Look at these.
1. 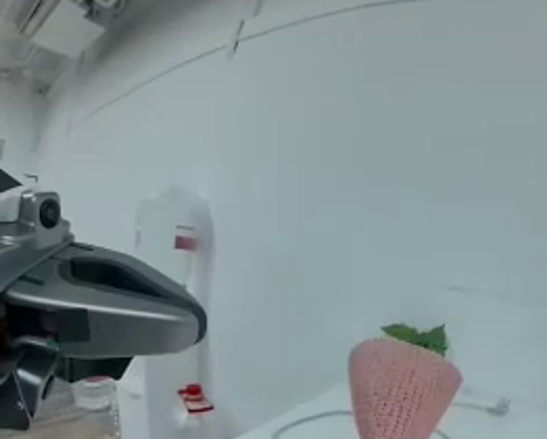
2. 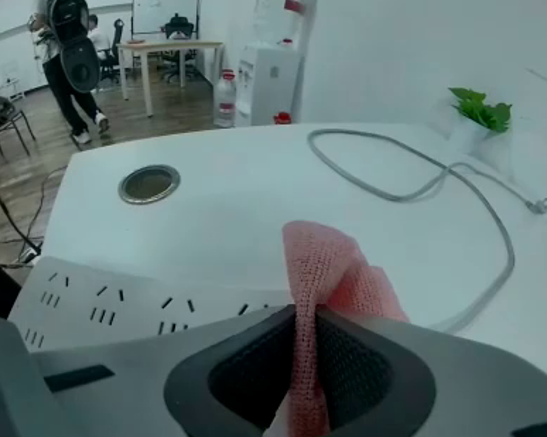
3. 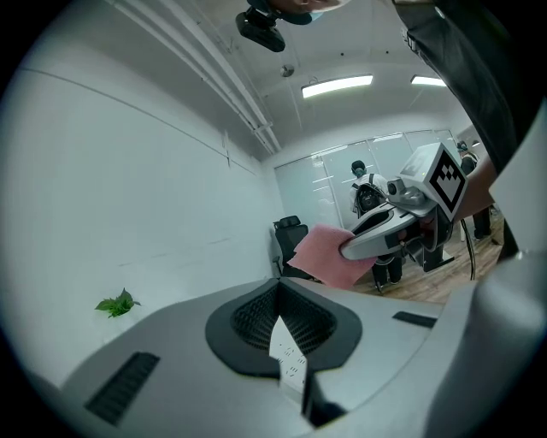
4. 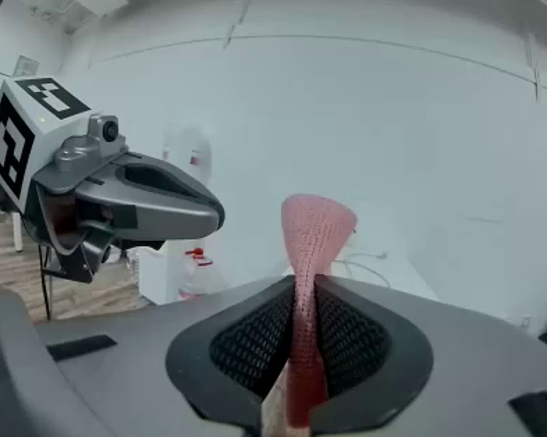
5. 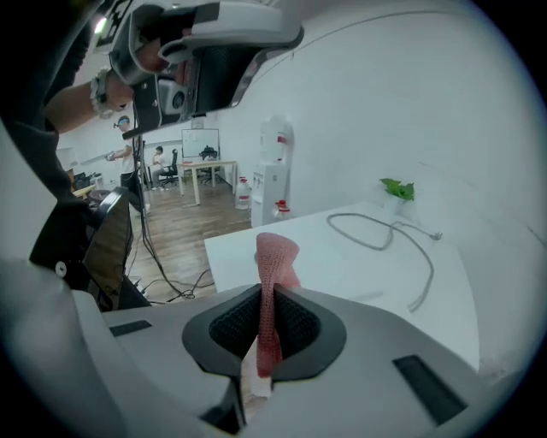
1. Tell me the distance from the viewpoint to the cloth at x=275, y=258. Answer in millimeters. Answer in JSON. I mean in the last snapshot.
{"answer_mm": 114}
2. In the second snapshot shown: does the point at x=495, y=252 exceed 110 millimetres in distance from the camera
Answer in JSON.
{"answer": true}
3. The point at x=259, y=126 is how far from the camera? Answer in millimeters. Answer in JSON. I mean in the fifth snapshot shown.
{"answer_mm": 1708}
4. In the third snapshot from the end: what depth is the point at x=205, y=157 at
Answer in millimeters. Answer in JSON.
{"answer_mm": 1249}
